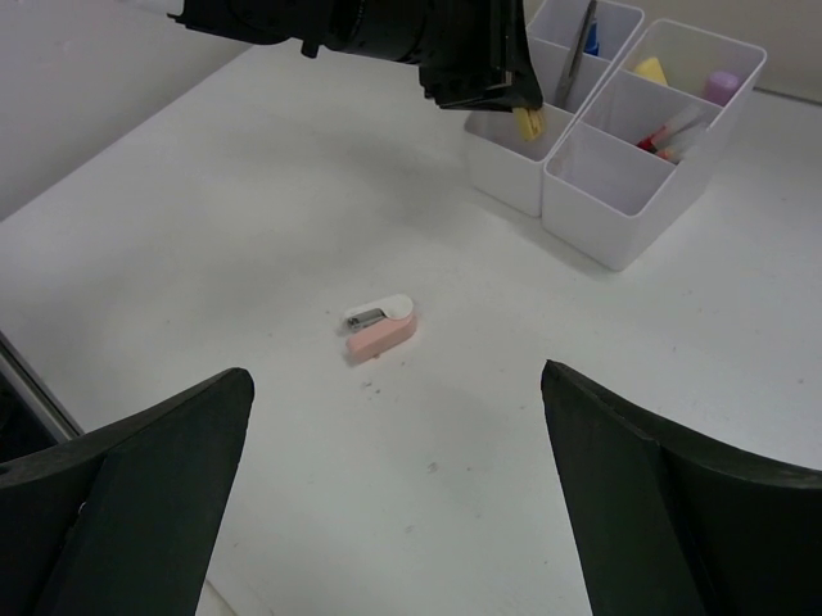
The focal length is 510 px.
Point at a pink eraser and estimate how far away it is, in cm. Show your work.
Pixel: (373, 340)
Opposite edges: (349, 352), (415, 320)
Apparent size = √((415 − 349)² + (352 − 320)²) = 73 px
Physical size ≈ 6.1 cm
Depth = focal length × physical size / apparent size = 510 × 6.1 / 73 = 42.6 cm
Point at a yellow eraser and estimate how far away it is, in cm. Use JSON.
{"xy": [649, 69], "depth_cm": 41.5}
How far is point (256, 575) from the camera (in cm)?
35.5
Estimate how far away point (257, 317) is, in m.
0.482
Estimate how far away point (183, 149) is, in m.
0.651
